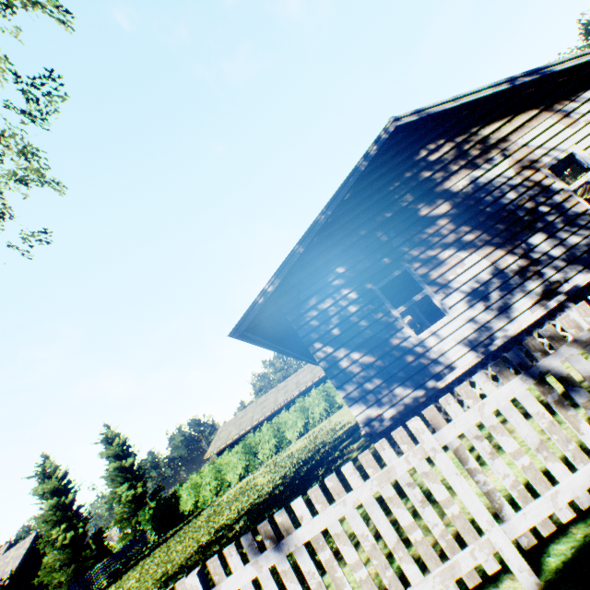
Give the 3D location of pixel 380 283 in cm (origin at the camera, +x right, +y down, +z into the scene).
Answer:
(205, -28, 709)

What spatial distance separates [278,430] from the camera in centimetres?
2798

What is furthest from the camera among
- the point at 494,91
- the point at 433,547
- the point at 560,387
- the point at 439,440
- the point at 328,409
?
the point at 328,409

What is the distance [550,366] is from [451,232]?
17.0 feet

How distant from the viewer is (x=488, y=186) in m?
7.28

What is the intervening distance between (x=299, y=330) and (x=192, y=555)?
401 inches

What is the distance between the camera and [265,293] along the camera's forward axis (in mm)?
6973

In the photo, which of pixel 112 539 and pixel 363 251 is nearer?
pixel 363 251

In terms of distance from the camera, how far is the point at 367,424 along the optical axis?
6.35 m

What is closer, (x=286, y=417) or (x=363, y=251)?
(x=363, y=251)

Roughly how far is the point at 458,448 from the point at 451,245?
5.58 m

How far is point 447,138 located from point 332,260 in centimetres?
451

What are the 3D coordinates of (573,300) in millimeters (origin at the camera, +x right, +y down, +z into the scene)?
(6030, 110, 6379)

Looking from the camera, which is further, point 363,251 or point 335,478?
point 363,251

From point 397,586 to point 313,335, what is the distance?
4.83 m

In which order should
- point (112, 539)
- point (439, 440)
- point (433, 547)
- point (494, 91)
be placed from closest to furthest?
point (439, 440) < point (433, 547) < point (494, 91) < point (112, 539)

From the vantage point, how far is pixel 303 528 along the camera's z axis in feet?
8.71

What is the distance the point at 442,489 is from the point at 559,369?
151 cm

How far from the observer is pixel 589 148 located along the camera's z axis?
23.3 ft

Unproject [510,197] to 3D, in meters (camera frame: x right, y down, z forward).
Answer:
(5.19, -2.35, 7.11)

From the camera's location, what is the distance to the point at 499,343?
623cm

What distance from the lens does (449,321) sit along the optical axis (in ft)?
21.7

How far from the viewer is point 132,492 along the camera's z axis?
28.7m
